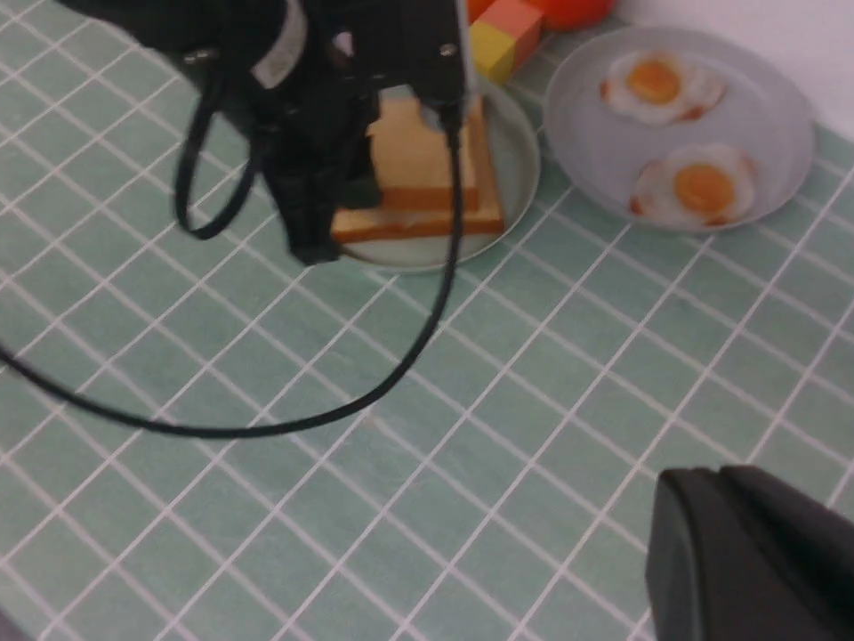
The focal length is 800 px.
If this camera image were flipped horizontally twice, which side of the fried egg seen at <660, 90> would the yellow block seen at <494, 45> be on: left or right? Left
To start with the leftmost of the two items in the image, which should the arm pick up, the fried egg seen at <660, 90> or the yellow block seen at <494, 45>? The yellow block
